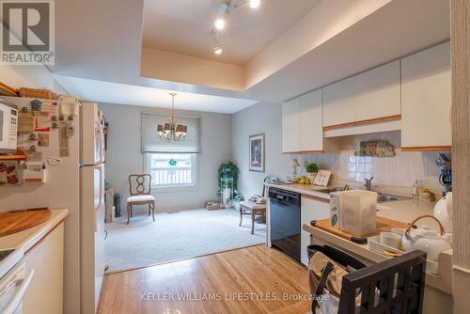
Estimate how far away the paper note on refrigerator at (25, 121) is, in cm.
151.2
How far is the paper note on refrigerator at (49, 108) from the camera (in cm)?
158.3
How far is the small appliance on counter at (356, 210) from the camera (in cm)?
111.1
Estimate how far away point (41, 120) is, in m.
1.559
